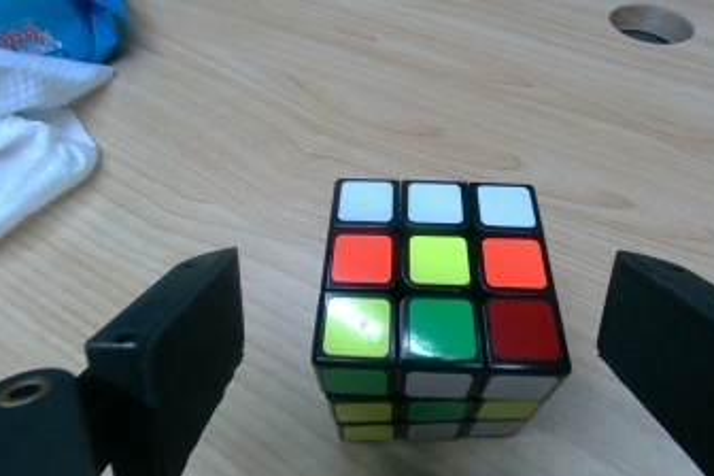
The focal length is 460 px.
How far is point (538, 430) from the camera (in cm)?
14.4
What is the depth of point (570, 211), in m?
0.197
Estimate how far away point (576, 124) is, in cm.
23.0
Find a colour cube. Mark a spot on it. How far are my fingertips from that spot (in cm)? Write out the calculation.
Where the fingertips would meet: pixel (411, 281), depth ≈ 11.2 cm
Colour cube: pixel (440, 358), depth ≈ 9.8 cm
Ahead = object depth - fingertip depth = 9.8 - 11.2 = -1.4 cm
Right of the fingertips ≈ 0.5 cm
Down from the fingertips ≈ 1.5 cm
Straight-line distance = √(ahead² + right² + down²) = √((-1.4)² + 0.5² + 1.5²) = 2.1 cm
